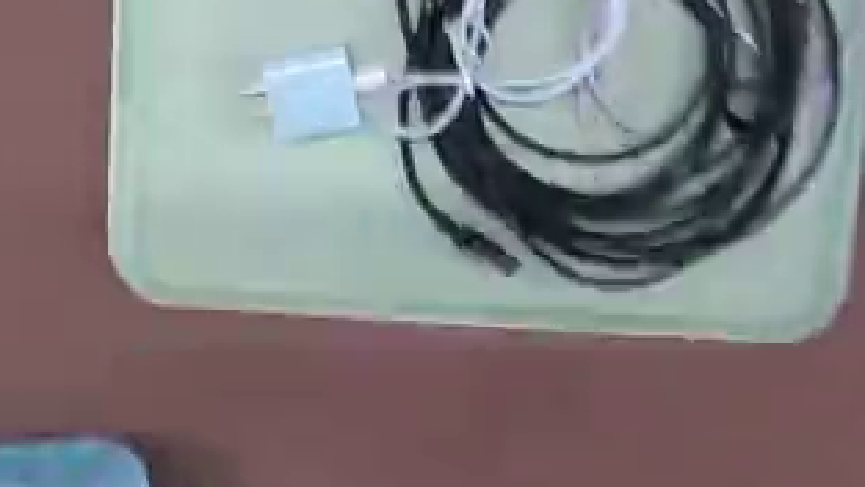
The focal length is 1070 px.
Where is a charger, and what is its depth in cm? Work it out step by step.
Location: (313, 92)
Endpoints: (266, 104), (388, 78)
Size in pixels = √((388 - 266)² + (104 - 78)²) = 125 px
Physical size ≈ 6.3 cm
Distance from the camera = focal length · physical size / size in pixels = 1070 · 6.3 / 125 = 53.9 cm
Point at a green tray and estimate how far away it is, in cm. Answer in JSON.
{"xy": [266, 242], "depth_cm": 55.2}
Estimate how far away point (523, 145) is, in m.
0.544
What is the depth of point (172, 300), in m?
0.555
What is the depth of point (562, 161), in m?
0.546
